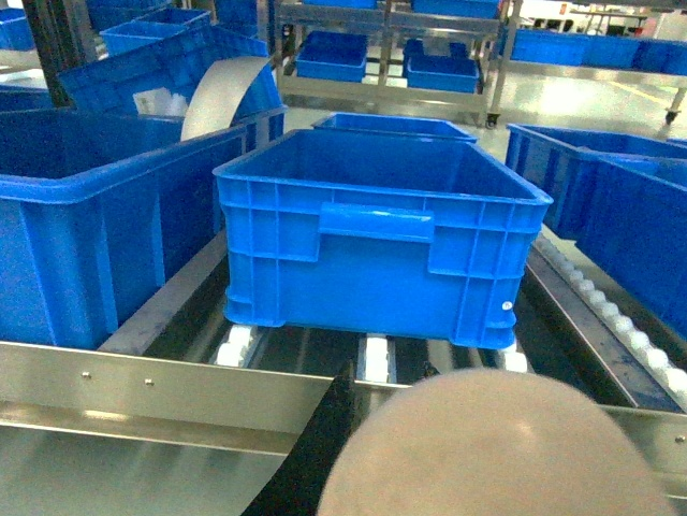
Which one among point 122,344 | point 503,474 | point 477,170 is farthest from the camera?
point 477,170

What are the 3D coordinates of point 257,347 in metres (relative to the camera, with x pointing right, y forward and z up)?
(-0.102, 0.457, -0.086)

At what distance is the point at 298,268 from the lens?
42.8cm

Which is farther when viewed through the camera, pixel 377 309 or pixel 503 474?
pixel 377 309

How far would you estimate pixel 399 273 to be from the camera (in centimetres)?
42.3

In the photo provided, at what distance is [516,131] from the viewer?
1.098 m

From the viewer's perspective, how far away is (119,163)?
0.386 m

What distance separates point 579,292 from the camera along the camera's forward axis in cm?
63.3

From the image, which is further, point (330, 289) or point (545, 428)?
point (330, 289)

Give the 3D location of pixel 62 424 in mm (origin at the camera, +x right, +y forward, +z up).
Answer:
(-277, 407, -150)

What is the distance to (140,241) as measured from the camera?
438 mm

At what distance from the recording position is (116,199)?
385 mm

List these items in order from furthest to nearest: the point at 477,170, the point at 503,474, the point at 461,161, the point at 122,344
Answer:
the point at 461,161
the point at 477,170
the point at 122,344
the point at 503,474

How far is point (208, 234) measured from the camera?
631mm

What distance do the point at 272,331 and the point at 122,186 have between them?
8.59 inches

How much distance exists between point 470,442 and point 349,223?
1.058 feet

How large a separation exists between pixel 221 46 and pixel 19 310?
2.020 ft

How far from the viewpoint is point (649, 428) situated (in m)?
0.364

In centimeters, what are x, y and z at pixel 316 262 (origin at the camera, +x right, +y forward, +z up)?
(-3.7, 42.4, 0.4)

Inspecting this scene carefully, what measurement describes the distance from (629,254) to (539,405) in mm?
686

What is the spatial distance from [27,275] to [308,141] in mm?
532

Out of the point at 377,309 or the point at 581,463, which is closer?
the point at 581,463

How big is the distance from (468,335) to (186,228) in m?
0.364
